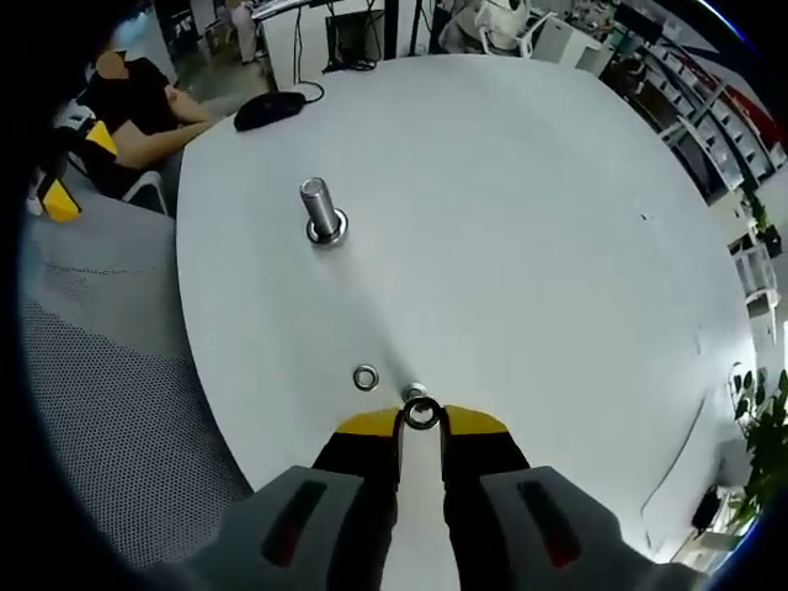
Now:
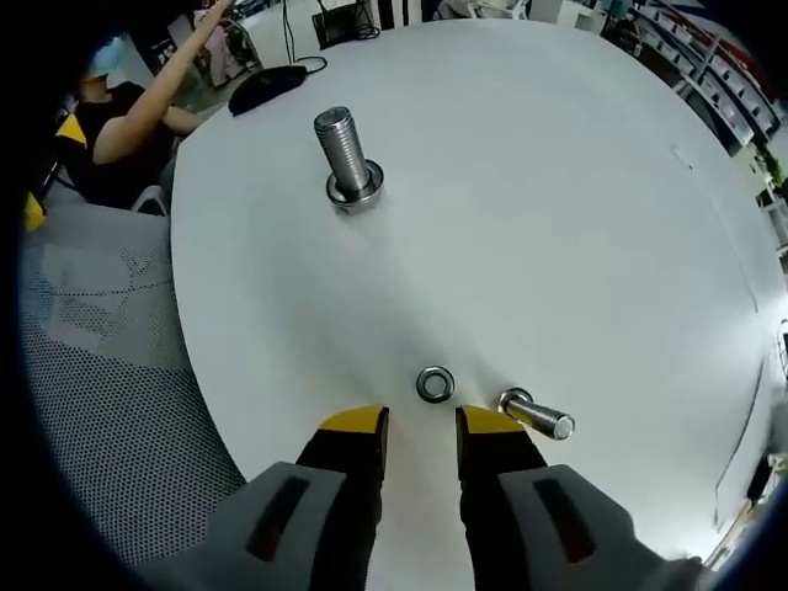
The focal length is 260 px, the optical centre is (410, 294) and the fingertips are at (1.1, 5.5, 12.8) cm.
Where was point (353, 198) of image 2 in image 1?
[326, 240]
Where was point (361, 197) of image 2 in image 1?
[331, 239]
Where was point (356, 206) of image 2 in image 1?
[327, 244]
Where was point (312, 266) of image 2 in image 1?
[291, 285]
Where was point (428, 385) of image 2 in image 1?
[361, 377]
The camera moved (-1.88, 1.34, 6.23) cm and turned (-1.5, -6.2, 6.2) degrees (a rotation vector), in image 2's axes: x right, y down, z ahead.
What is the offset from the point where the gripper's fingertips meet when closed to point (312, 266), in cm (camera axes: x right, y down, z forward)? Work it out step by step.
In image 1: (291, 285)
Lens distortion: too large to triangulate
Depth ≈ 15.2 cm
Right of the camera ≈ -6.1 cm
Down from the camera ≈ -1.7 cm
Offset = (right, down, depth) - fingertips = (-6.1, -1.7, 15.2) - (1.1, 5.5, 12.8) = (-7.2, -7.2, 2.4) cm
Between the fingers? no
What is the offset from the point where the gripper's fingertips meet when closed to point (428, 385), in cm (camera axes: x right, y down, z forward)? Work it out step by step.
In image 1: (361, 377)
Lens distortion: too large to triangulate
Depth ≈ 13.0 cm
Right of the camera ≈ 0.9 cm
Down from the camera ≈ 4.8 cm
Offset = (right, down, depth) - fingertips = (0.9, 4.8, 13.0) - (1.1, 5.5, 12.8) = (-0.2, -0.7, 0.2) cm
Between the fingers? yes
